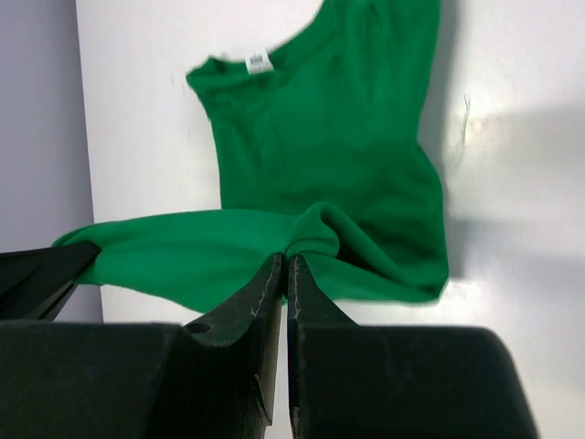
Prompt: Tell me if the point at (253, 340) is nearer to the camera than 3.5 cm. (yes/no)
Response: No

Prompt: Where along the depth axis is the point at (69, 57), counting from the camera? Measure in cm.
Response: 64.8 cm

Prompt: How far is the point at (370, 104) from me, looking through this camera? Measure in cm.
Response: 27.8 cm

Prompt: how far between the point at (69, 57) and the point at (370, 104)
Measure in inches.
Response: 25.0 in

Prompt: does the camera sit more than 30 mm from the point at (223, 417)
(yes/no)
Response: Yes

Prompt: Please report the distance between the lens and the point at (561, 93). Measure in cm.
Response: 21.1 cm

